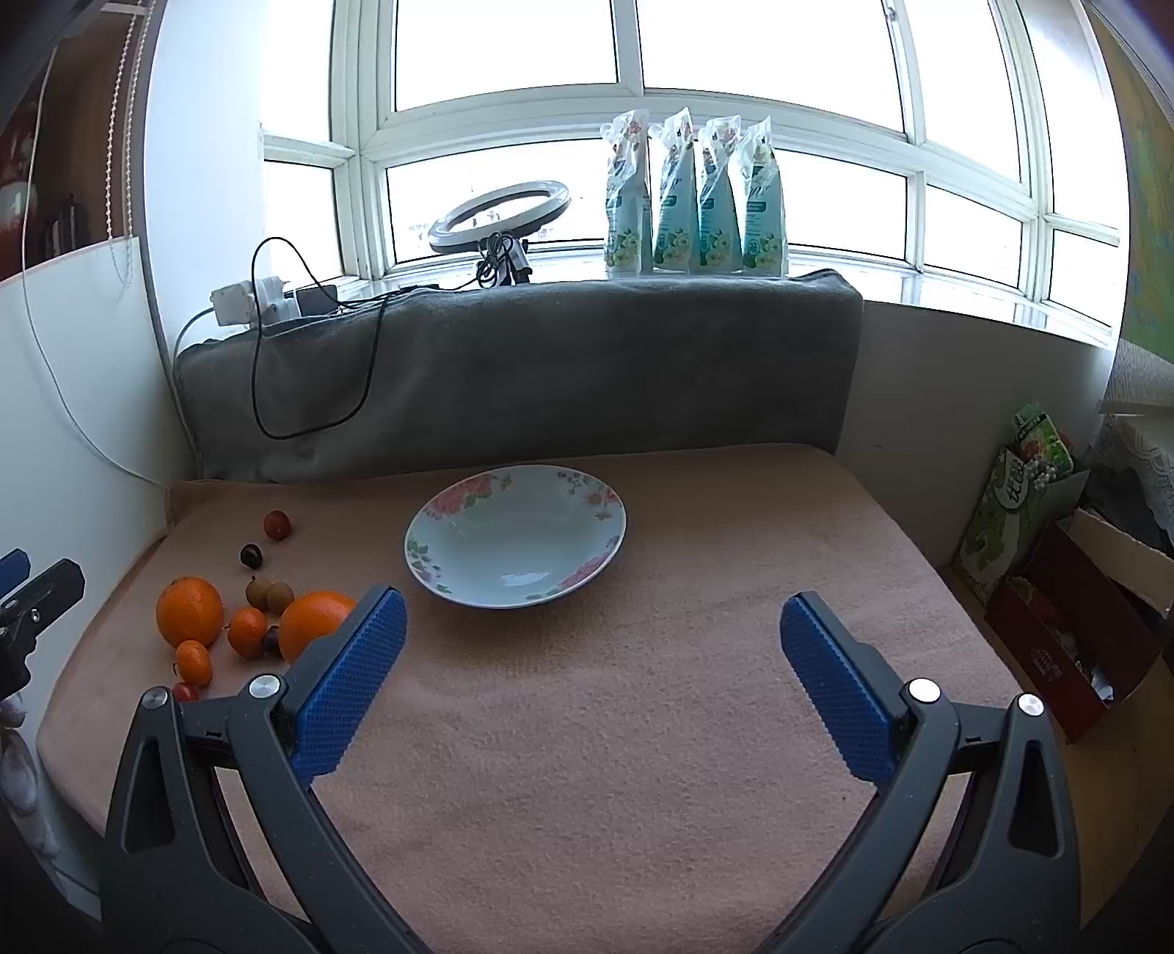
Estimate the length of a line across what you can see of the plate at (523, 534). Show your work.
Physical span ≈ 17.7 cm
Edges: (404, 555), (625, 518)
Apparent span = √((625 - 404)² + (555 - 518)²) = 224 px
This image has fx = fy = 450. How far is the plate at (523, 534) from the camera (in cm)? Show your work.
Depth = focal length × physical span / apparent span = 450 × 17.7 / 224 = 35.6 cm
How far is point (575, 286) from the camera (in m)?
0.395
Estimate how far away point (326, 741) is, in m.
0.064
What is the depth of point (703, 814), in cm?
17.1
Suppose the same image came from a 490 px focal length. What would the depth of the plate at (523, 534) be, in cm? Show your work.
Depth = focal length × physical span / apparent span = 490 × 17.7 / 224 = 38.7 cm
